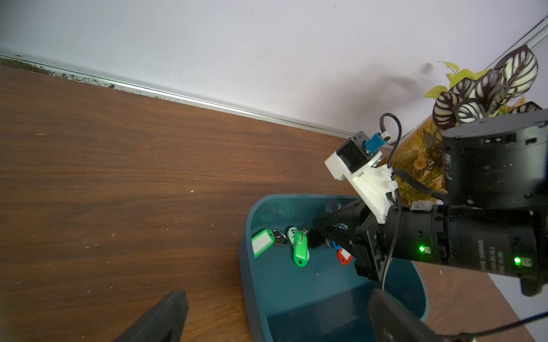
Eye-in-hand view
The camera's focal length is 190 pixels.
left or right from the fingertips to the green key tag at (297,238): right
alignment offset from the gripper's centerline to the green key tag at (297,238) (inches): right by 1.3 and down by 4.0
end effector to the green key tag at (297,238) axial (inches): 6.0
